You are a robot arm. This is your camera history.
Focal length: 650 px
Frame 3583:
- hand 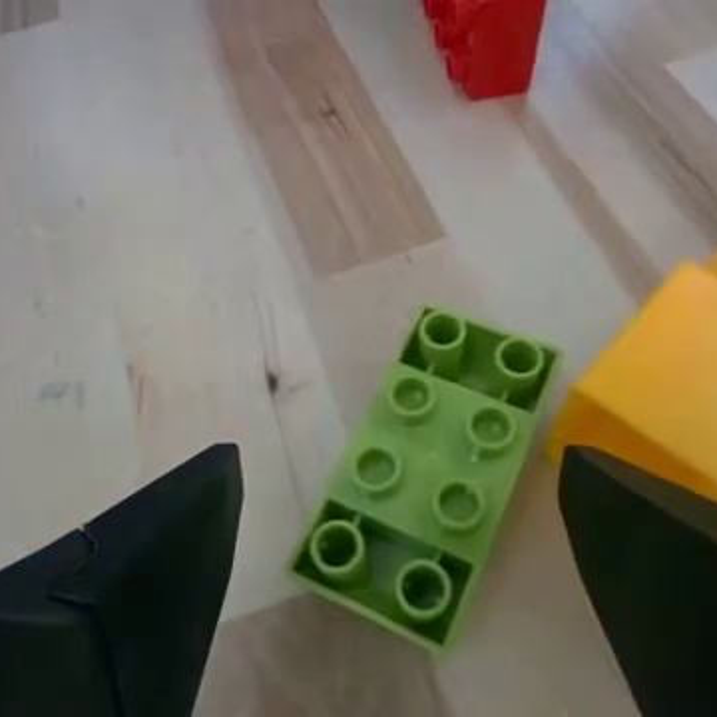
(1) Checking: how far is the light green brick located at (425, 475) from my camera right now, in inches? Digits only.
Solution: 4.7
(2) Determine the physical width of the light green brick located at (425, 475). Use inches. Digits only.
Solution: 1.2
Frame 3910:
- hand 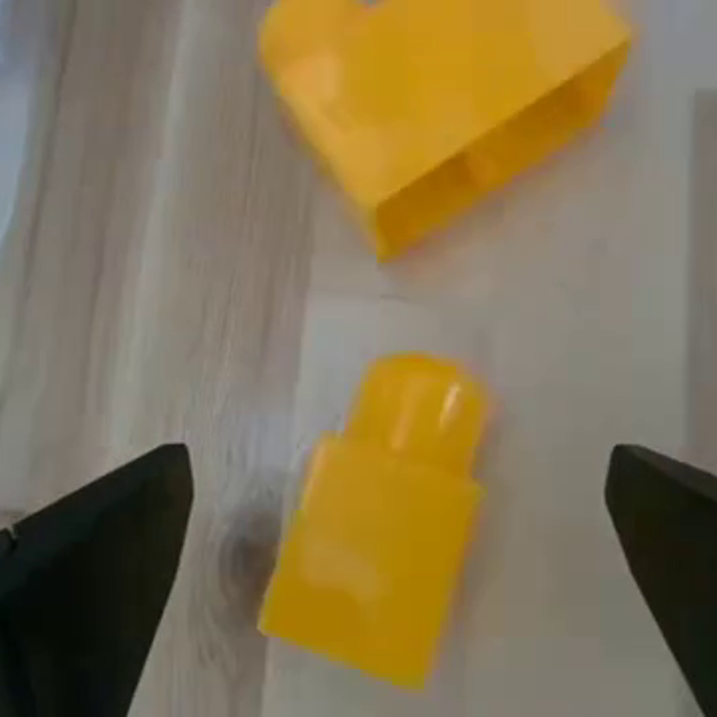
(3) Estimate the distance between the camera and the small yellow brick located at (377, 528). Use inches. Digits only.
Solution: 4.9
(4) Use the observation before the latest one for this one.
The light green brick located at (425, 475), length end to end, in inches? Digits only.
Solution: 2.4
